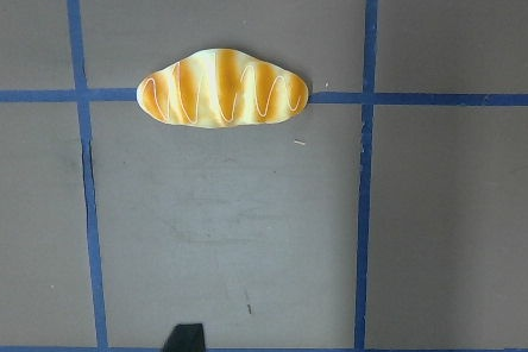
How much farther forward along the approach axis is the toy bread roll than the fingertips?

About 289 mm.

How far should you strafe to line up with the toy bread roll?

About 103 mm left.

